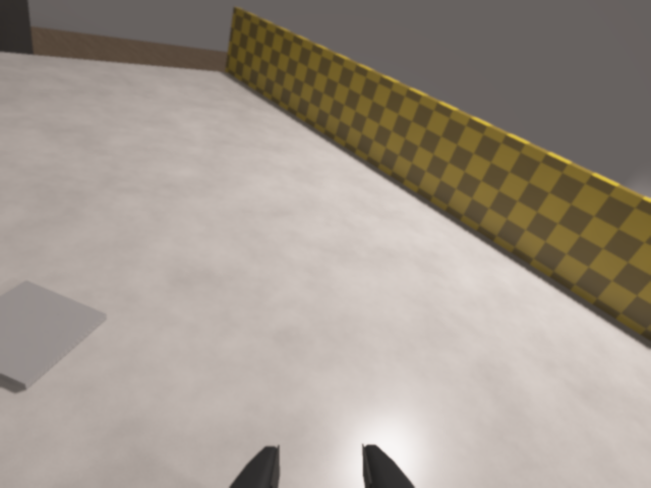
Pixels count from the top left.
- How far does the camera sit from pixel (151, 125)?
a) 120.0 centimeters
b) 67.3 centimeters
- b) 67.3 centimeters
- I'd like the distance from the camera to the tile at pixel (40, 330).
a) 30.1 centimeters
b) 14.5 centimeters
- a) 30.1 centimeters
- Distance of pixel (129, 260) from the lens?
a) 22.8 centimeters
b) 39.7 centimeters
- b) 39.7 centimeters
